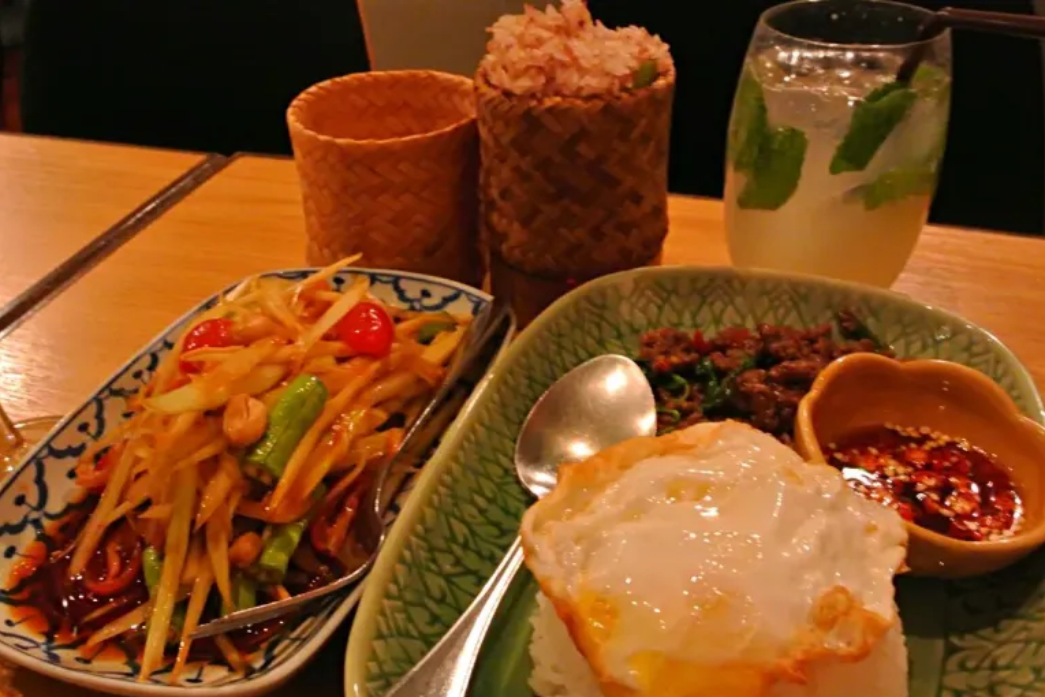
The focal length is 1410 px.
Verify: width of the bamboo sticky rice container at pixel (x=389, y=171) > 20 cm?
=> No
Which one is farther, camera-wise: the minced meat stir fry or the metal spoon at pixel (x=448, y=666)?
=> minced meat stir fry
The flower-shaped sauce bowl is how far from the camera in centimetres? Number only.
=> 50.0
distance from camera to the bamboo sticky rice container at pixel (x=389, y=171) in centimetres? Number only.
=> 58.4
